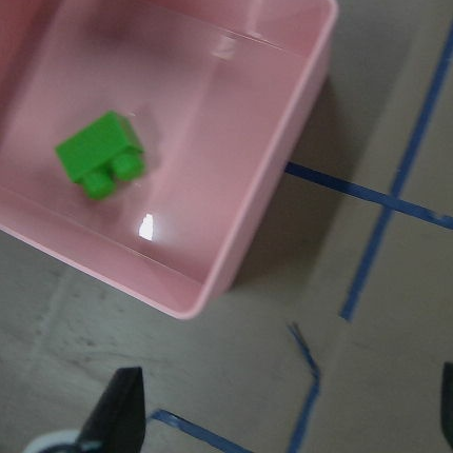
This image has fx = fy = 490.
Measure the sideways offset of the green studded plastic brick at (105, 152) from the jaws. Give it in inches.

Left 5.5 inches

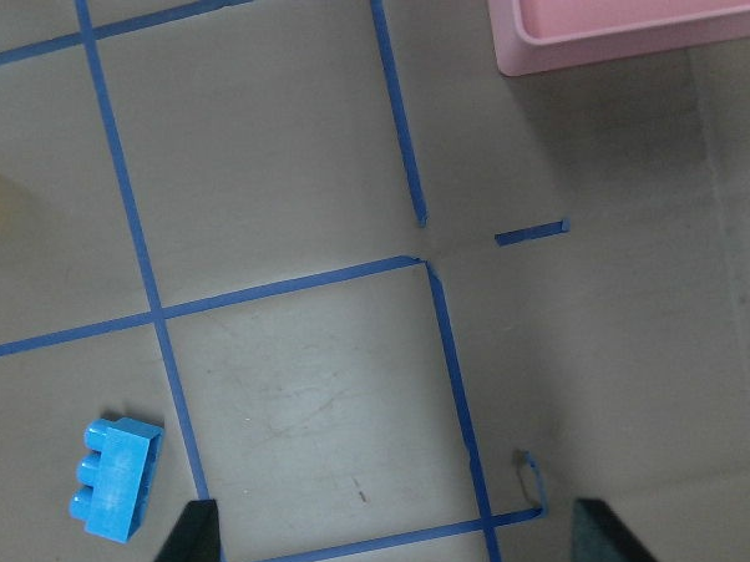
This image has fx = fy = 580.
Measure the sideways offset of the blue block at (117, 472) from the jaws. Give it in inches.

Left 8.4 inches

